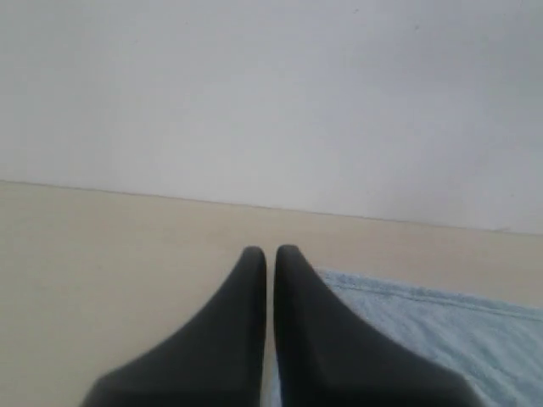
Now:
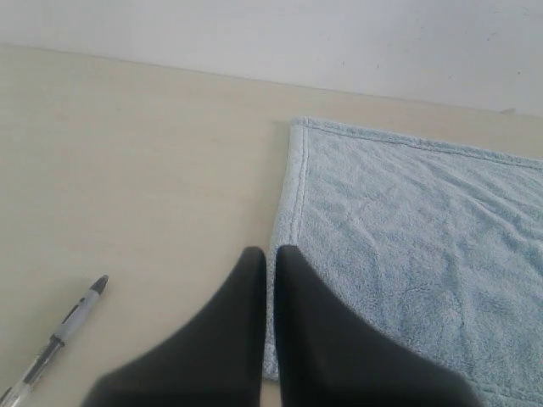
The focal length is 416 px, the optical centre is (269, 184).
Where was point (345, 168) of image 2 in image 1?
hidden
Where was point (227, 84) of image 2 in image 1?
[215, 216]
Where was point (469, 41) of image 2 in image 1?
[456, 171]
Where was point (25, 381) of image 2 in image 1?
out of view
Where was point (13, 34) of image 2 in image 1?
out of view
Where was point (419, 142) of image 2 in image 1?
[411, 290]
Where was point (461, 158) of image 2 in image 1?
[454, 310]
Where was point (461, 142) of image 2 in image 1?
[454, 282]
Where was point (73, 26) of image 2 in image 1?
[59, 164]
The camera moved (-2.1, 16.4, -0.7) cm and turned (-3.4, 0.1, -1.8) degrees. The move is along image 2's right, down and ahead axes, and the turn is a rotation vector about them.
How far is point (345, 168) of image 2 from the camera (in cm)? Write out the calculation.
Same point in image 1: hidden, so can't triangulate
Estimated depth ≈ 48.3 cm
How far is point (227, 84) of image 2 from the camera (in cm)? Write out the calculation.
Same point in image 1: (215, 216)
Lens distortion: small
With the camera's turn undone = (215, 216) rotated by (3.4, -0.1, 1.8) degrees = (214, 190)
Disparity in y = 190 - 84 = 106 px
Pixels from centre = 190 - 184 = 6 px
Depth = (focal length · move down - pixels from centre · move ahead) / disparity = (416 · 16.4 - 6 · (-0.7)) / 106 = (6822.4 - (-4.2)) / 106 = 6826.6 / 106 = 64.4 cm
